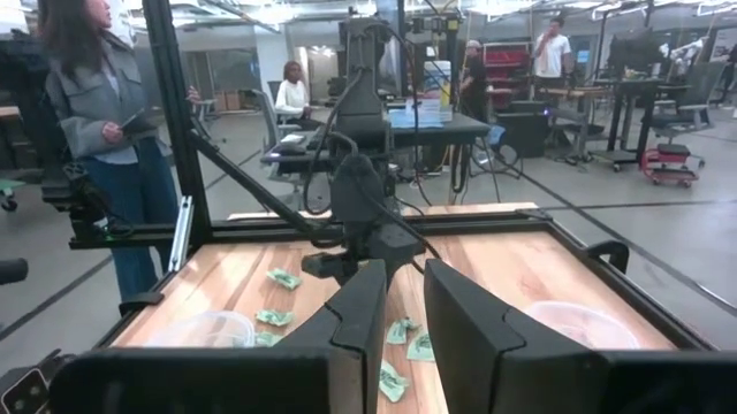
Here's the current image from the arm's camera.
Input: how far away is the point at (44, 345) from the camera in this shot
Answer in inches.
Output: 73.4 inches from the camera.
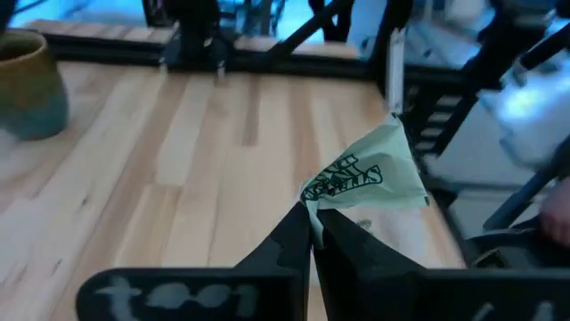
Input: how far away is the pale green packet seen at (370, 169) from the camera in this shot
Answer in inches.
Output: 3.8 inches from the camera.
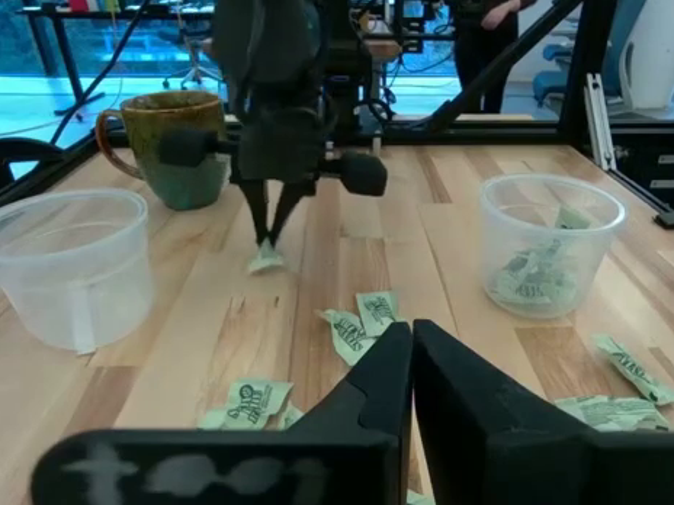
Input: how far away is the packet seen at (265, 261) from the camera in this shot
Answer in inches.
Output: 17.5 inches from the camera.
